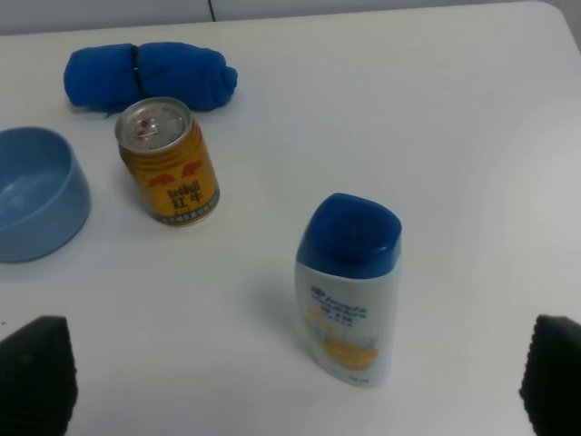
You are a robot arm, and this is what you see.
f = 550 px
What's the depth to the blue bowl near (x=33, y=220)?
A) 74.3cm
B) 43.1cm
B

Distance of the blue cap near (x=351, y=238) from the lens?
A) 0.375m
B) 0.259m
B

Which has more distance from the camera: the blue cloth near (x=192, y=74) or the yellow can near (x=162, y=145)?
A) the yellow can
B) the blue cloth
B

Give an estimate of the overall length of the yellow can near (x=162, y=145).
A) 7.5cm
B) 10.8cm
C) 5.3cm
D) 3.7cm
B

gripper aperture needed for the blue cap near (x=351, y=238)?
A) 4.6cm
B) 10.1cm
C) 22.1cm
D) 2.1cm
A

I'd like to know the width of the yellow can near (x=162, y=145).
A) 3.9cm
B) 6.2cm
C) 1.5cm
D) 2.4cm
B

